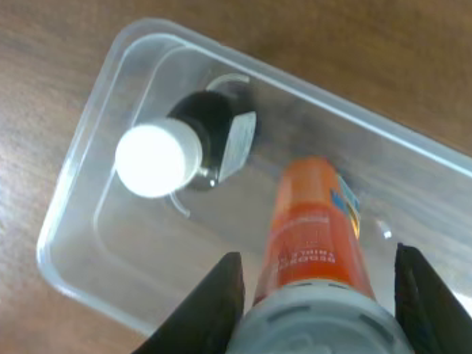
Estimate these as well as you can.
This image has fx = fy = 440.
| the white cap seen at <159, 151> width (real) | 1.3 inches |
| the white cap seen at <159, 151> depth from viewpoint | 6.7 inches |
